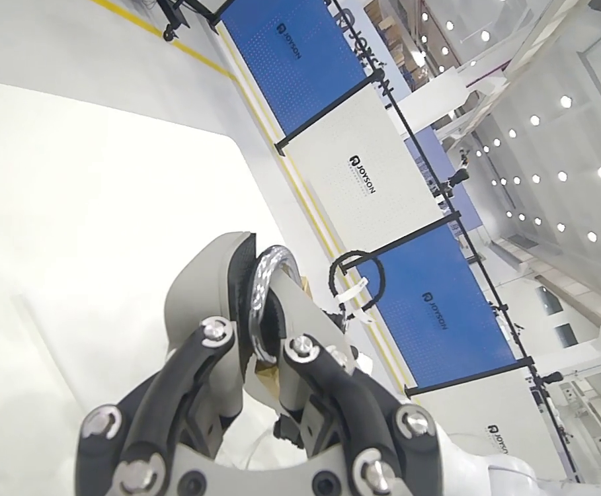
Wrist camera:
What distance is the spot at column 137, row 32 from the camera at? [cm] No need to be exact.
189cm from the camera.

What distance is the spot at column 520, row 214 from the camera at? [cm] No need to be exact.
669cm from the camera.

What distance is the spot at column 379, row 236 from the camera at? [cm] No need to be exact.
307cm from the camera.

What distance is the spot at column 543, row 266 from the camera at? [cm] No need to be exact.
635cm from the camera.

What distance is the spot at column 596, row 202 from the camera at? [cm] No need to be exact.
541cm from the camera.

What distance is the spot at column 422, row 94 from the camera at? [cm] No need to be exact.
556cm from the camera.

